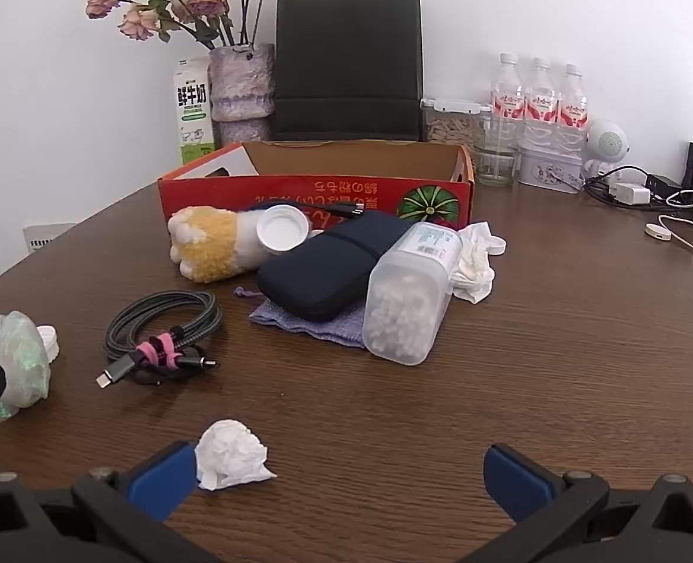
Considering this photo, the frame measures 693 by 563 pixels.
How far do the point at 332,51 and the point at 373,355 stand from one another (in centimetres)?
62.0

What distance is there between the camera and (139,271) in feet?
1.35

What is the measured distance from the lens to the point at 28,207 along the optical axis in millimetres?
1154

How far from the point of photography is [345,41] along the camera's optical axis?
27.08 inches

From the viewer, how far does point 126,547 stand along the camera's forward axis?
0.06m

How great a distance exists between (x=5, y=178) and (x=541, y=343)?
1577 millimetres

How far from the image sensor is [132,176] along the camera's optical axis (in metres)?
1.02

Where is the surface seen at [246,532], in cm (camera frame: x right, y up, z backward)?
(-4.4, -10.8, -16.7)

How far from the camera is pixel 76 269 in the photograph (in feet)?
1.42

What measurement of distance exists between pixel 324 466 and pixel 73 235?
0.54 meters

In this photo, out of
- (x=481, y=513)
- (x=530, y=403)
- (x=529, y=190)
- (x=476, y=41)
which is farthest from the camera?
(x=476, y=41)

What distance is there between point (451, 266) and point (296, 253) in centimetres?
12.1

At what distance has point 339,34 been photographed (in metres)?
0.69

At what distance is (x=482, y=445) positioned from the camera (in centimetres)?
20.9

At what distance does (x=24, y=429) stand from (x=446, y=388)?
0.890 feet

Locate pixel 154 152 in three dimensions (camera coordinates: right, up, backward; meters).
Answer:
(-0.465, 0.329, -0.983)

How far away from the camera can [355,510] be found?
0.583ft

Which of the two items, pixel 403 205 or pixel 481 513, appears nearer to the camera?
pixel 481 513

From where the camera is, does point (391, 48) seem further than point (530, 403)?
Yes

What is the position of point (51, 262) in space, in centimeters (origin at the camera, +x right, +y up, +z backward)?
(-36.6, 3.6, -46.3)

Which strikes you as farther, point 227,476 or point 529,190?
point 529,190

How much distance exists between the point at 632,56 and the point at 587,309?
67.4 centimetres

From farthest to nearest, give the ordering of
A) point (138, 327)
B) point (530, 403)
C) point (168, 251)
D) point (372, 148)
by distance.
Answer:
point (372, 148)
point (168, 251)
point (138, 327)
point (530, 403)
